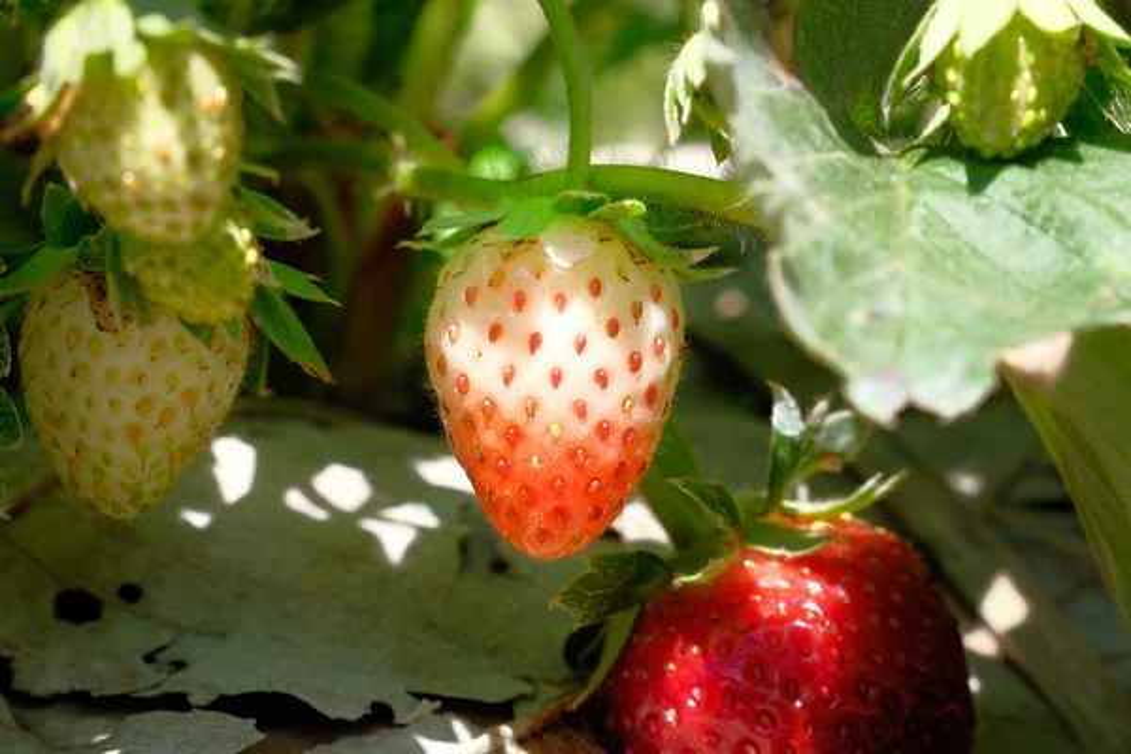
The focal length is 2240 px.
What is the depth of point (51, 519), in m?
0.250
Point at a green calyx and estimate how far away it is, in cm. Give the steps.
Location: (730, 511)
Edges: (564, 606), (862, 436)
Size in the image = sqrt((862 - 564)^2 + (606 - 436)^2) = 343 px
Actual size: about 3.7 cm
Depth = focal length * actual size / size in the image = 2240 * 3.7 / 343 = 24.2 cm
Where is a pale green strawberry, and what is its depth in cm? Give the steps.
Location: (121, 394)
Edges: (34, 291), (185, 468)
Size in the image = sqrt((185 - 34)^2 + (468 - 291)^2) = 233 px
Actual size: about 2.3 cm
Depth = focal length * actual size / size in the image = 2240 * 2.3 / 233 = 22.1 cm
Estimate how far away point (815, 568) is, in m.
0.241
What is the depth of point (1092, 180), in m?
0.207
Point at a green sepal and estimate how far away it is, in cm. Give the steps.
Location: (783, 447)
Edges: (777, 508), (788, 393)
Size in the image = sqrt((788 - 777)^2 + (508 - 393)^2) = 116 px
Actual size: about 1.3 cm
Depth = focal length * actual size / size in the image = 2240 * 1.3 / 116 = 25.1 cm
